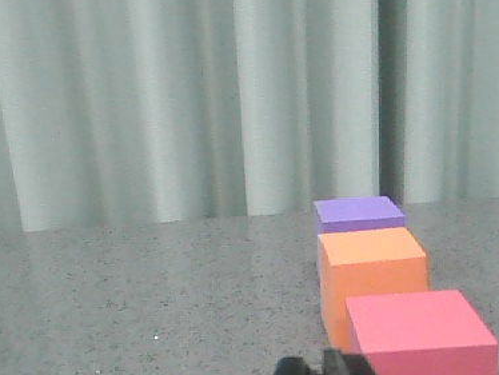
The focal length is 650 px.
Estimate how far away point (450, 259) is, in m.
0.553
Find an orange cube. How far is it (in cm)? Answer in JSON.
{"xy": [375, 260], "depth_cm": 38.3}
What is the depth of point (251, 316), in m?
0.461
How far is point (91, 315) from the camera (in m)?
0.475
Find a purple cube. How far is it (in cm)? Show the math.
Location: (375, 212)
Opposite edges: (315, 217), (400, 210)
Apparent size = sqrt((400 - 315)**2 + (217 - 210)**2) = 85 px
Actual size ~ 6.4 cm
Depth = focal length * actual size / apparent size = 650 * 6.4 / 85 = 48.9 cm
